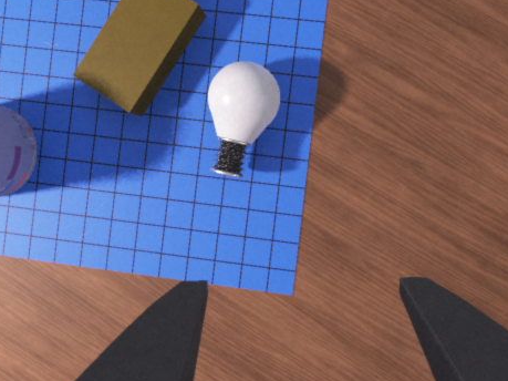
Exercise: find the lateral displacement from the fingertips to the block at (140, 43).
Left 0.103 m.
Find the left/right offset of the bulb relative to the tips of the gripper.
Left 0.028 m.
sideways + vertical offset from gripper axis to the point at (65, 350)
Left 0.172 m, down 0.187 m.
